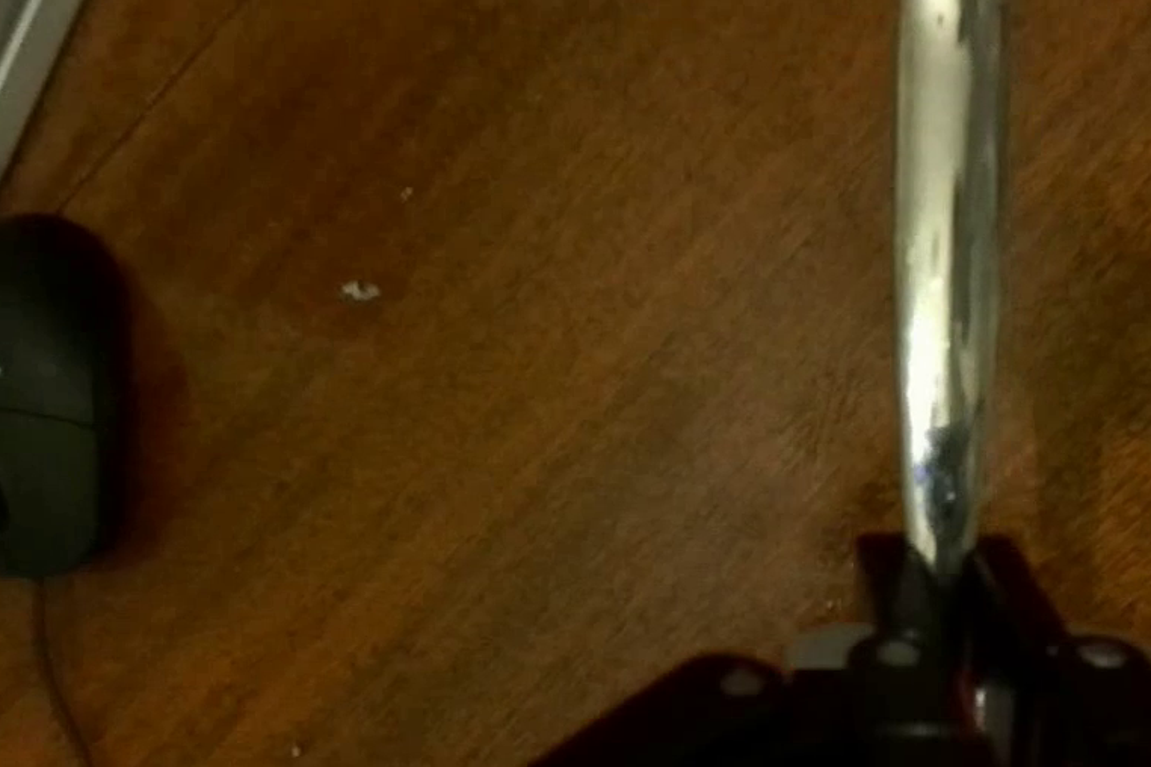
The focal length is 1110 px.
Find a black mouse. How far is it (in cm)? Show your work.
Pixel: (17, 397)
Endpoints: (1, 576), (28, 217)
Size in the image = √((28 − 1)² + (576 − 217)²) = 360 px
True size ≈ 10.4 cm
Distance = focal length × true size / size in the image = 1110 × 10.4 / 360 = 32.1 cm
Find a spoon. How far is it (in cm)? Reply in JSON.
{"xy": [949, 218], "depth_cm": 13.8}
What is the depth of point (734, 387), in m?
0.305
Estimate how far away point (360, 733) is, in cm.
31.8
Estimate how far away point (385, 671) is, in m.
0.317
